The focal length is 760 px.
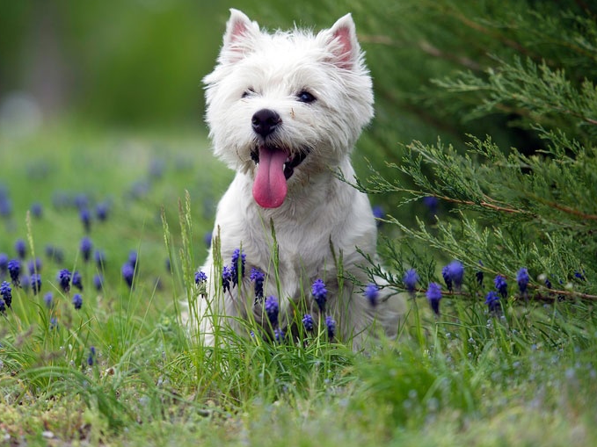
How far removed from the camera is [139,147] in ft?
38.9

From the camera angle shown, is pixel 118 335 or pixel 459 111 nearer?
pixel 118 335

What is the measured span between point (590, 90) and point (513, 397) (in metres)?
1.33

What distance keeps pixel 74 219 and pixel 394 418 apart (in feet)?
15.3

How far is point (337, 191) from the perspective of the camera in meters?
3.91

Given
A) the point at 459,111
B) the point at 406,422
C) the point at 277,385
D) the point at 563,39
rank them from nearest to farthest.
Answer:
the point at 406,422 < the point at 277,385 < the point at 563,39 < the point at 459,111

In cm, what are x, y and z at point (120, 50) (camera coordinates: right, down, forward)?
(-480, -469, 2024)

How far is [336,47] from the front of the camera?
395cm

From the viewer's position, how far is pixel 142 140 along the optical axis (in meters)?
13.3

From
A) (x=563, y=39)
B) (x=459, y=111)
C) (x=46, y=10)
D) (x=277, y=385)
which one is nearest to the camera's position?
(x=277, y=385)

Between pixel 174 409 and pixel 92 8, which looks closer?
pixel 174 409

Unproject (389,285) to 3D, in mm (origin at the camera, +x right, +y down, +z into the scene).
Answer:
(411, 281, 3485)

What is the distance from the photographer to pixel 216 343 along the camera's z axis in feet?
10.8

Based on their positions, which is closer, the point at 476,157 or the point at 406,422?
the point at 406,422

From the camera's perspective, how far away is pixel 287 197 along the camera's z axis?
12.7 ft

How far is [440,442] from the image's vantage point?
2416 millimetres

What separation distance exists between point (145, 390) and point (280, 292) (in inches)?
30.7

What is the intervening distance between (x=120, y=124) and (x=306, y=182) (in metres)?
15.7

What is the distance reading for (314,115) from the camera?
368cm

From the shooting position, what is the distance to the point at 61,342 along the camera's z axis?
3.46 meters

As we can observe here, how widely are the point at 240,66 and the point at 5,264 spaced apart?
1737 mm

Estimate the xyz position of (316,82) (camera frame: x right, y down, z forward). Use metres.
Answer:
(0.09, -0.70, 3.77)

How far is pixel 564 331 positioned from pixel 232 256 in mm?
1522
